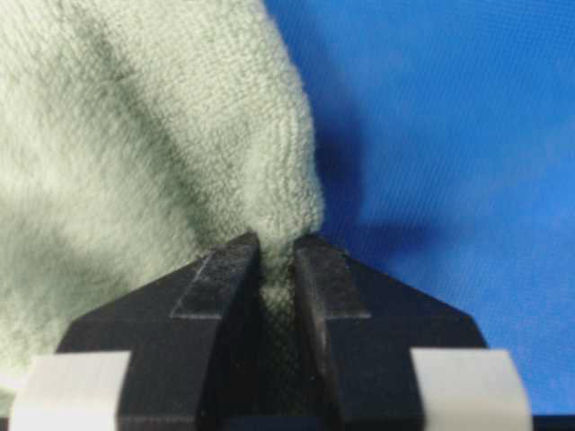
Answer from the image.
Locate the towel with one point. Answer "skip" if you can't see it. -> x=136, y=153
